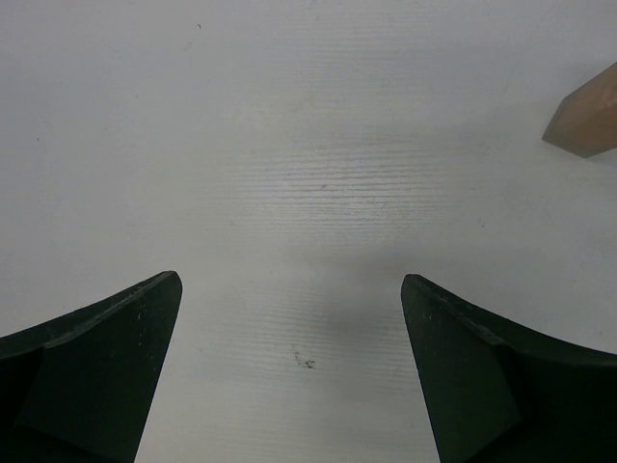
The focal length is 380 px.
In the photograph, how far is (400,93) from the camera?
0.860 feet

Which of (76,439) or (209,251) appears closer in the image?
(76,439)

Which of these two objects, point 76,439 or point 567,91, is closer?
point 76,439

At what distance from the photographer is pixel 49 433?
0.246ft

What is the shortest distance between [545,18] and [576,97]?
6.4cm

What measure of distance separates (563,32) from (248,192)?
0.780 feet

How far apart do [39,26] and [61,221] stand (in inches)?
6.44

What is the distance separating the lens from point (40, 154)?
1.021 feet

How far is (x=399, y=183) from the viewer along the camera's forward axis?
0.863 feet

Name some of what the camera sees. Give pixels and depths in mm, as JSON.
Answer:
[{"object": "table", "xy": [308, 145], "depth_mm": 273}]

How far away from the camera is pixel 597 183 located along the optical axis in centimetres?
24.2

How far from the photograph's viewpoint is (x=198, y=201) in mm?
288

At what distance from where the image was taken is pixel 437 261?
260 mm

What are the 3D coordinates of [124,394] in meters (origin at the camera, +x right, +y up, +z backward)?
(-0.051, -0.044, -0.106)

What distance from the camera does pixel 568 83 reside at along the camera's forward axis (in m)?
0.244

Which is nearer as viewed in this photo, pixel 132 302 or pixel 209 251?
pixel 132 302

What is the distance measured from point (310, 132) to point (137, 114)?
0.460ft

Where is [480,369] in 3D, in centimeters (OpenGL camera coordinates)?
(3.9, -3.0, -8.4)
